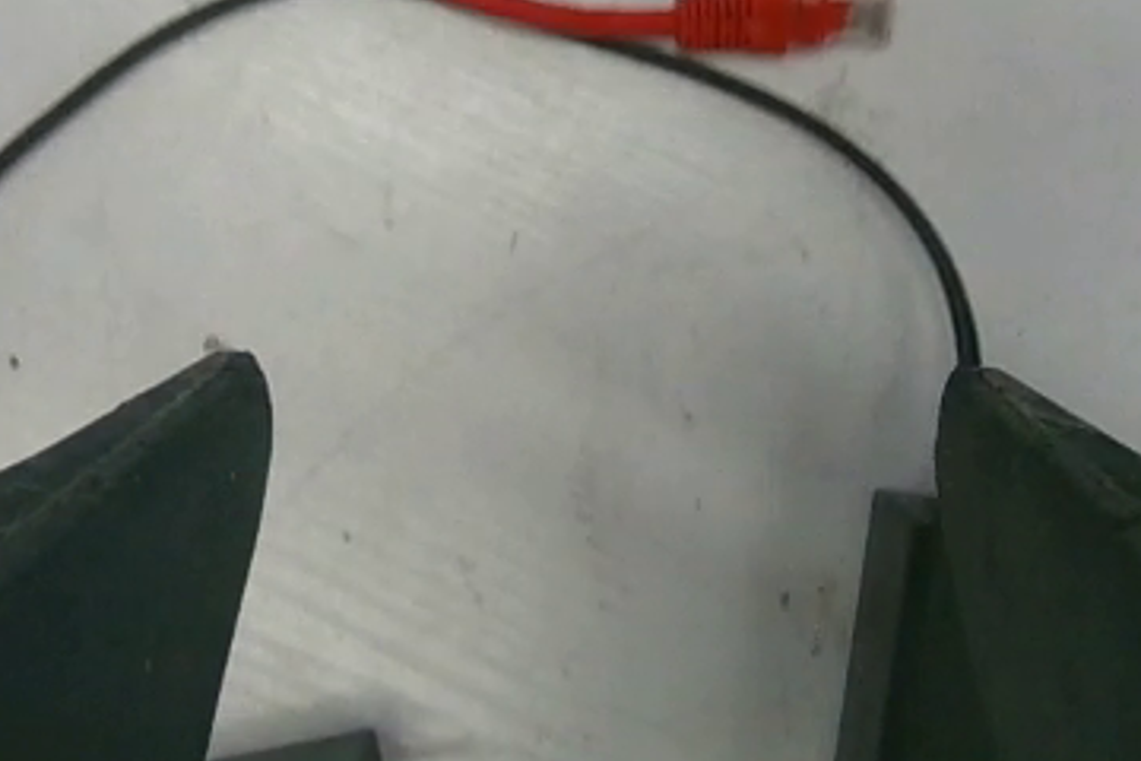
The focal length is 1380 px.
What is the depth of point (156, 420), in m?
0.119
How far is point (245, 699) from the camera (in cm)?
26.8
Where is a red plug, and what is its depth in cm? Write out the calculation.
Location: (771, 14)
Edge pixels: (676, 15), (892, 15)
Apparent size = 892 - 676 = 216 px
True size ≈ 4.4 cm
Depth = focal length * true size / apparent size = 1380 * 4.4 / 216 = 28.1 cm
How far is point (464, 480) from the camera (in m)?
0.270
